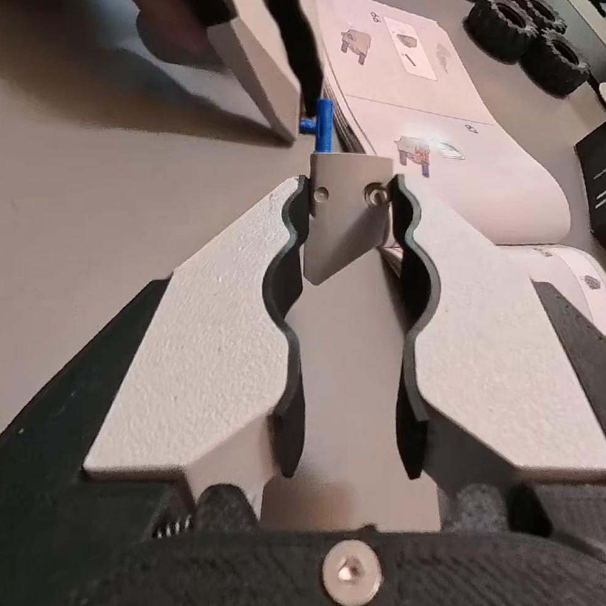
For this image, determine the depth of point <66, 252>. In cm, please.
16.3 cm
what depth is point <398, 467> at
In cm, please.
17.7 cm
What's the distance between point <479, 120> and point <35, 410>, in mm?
293 mm
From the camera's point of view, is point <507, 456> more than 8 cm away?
no
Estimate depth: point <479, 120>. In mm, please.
292 mm
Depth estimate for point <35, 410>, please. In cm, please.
7.7 cm
